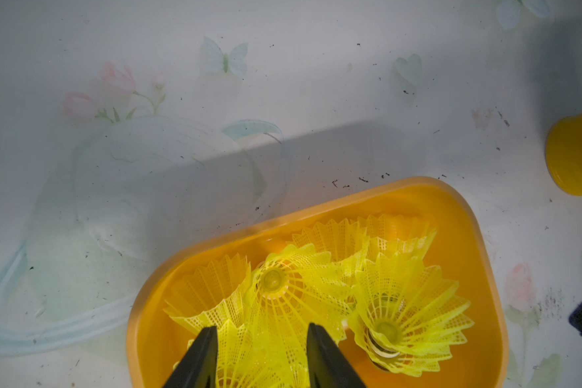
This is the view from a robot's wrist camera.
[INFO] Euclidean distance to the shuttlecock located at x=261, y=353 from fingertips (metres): 0.059
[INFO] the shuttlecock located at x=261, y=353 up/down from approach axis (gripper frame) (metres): down by 0.055
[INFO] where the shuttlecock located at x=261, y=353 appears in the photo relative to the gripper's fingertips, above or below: below
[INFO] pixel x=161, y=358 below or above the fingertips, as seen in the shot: below
